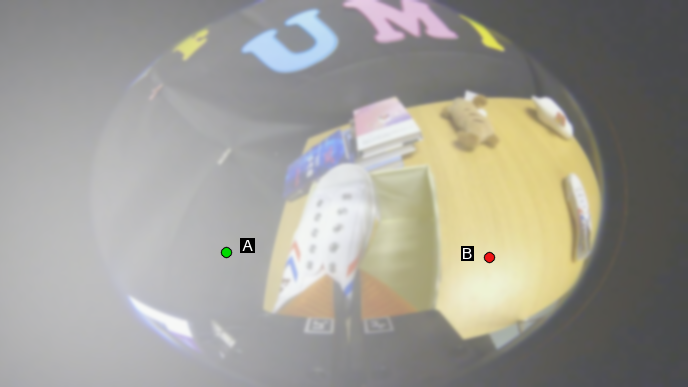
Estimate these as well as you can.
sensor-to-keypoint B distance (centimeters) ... 23.1
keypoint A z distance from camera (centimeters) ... 68.6
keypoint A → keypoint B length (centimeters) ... 99.7
